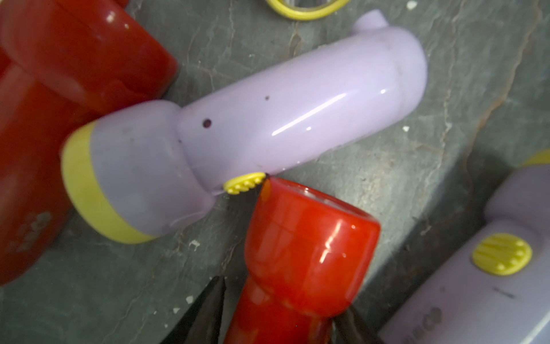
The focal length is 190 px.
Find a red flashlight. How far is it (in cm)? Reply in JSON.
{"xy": [312, 238], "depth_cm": 5.7}
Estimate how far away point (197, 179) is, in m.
0.06
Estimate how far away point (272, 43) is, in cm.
9.8
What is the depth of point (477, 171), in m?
0.10
